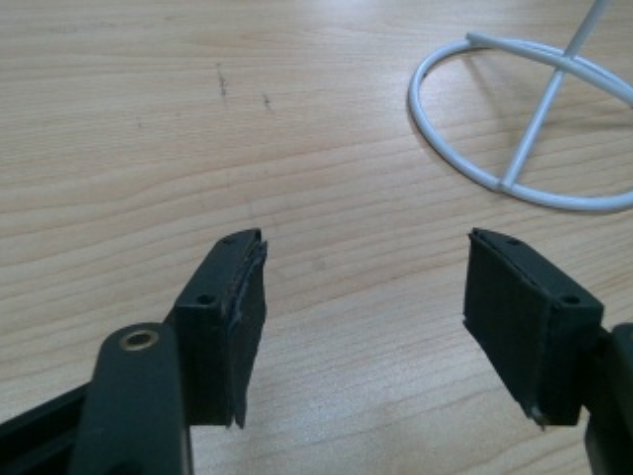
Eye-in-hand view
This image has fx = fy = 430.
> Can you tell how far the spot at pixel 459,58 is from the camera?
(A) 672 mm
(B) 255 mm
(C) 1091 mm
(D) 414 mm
(B)
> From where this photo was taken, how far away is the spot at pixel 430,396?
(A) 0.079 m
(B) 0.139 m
(B)
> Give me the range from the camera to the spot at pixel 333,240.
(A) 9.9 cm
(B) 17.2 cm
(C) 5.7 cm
(B)
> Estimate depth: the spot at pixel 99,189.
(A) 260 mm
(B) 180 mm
(B)
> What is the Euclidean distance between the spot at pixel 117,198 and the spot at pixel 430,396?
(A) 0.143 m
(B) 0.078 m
(A)
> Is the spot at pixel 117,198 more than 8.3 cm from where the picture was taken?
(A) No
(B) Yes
(B)
